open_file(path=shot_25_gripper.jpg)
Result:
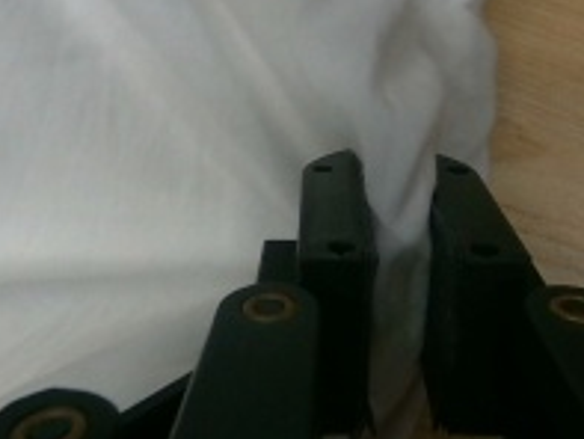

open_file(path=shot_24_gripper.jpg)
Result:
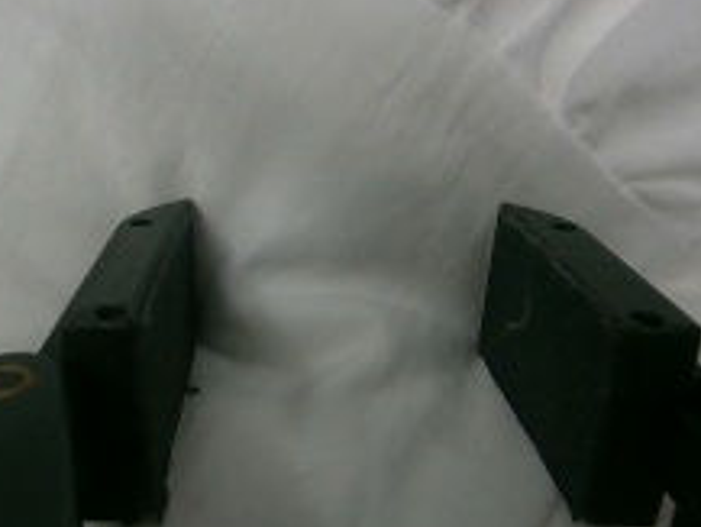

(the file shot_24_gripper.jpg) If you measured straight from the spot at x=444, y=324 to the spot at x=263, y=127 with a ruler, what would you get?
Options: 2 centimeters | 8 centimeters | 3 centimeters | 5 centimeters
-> 5 centimeters
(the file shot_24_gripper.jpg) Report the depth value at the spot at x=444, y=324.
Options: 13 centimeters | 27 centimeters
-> 13 centimeters
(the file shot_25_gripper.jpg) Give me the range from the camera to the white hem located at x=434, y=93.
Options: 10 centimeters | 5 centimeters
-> 10 centimeters
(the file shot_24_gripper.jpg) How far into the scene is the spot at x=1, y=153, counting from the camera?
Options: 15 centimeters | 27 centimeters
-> 15 centimeters
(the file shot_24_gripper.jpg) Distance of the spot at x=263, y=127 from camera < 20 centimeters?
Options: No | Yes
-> Yes
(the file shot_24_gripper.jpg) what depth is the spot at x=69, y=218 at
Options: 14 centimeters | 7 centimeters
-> 14 centimeters
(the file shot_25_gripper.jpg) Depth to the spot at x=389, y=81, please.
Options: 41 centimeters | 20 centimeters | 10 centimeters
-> 10 centimeters
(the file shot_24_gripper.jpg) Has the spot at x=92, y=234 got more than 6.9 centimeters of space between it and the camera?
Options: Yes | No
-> Yes
